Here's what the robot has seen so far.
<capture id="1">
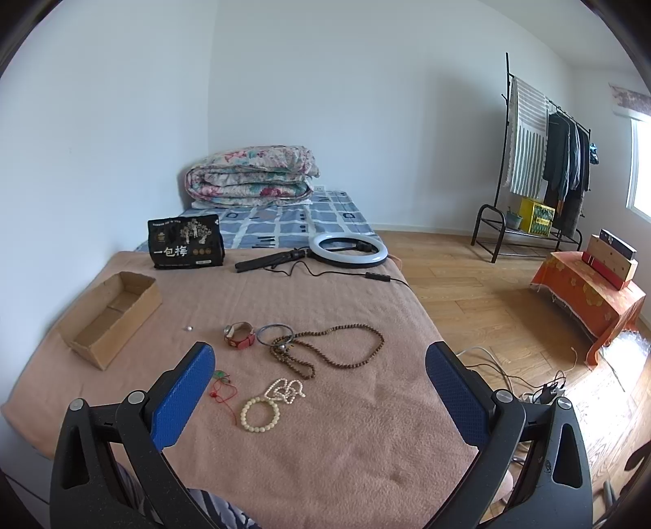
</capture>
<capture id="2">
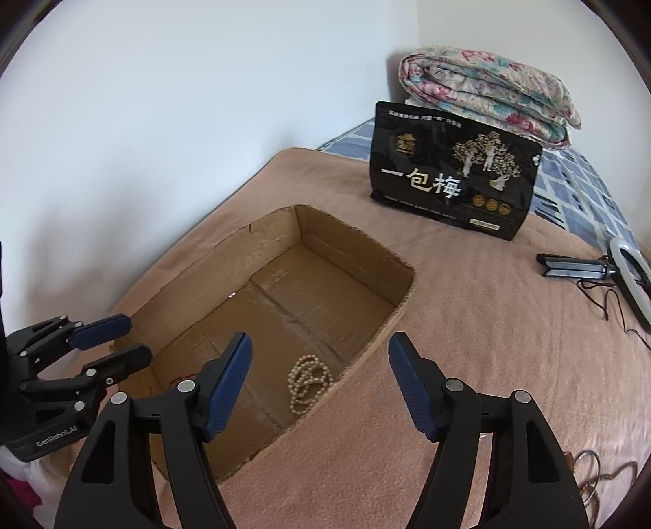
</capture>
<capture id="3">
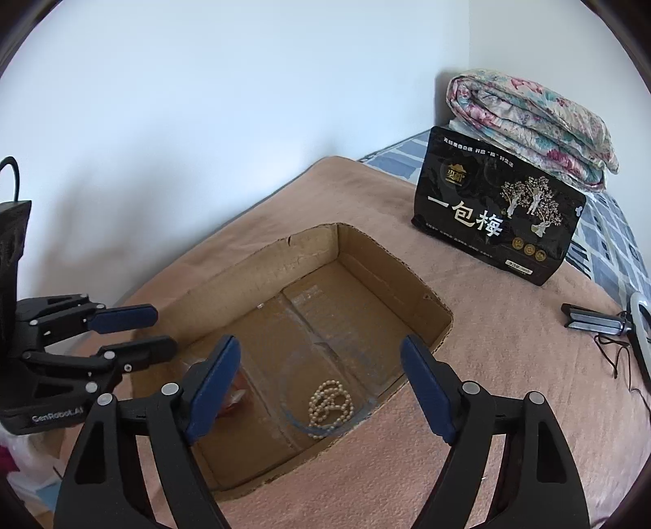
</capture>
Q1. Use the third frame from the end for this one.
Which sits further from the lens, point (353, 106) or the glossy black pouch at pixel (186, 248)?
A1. My answer is point (353, 106).

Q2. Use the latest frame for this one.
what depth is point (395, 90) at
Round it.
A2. About 53 centimeters from the camera.

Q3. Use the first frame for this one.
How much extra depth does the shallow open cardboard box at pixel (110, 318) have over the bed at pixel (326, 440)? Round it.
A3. The shallow open cardboard box at pixel (110, 318) is farther by 15 centimeters.

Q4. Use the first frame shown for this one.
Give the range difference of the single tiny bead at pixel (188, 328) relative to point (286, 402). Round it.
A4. Estimated 12 centimeters.

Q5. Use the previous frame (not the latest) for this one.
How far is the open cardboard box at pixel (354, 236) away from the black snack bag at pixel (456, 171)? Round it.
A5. Roughly 18 centimeters.

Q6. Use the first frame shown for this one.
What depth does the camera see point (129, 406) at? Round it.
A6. Approximately 6 centimeters.

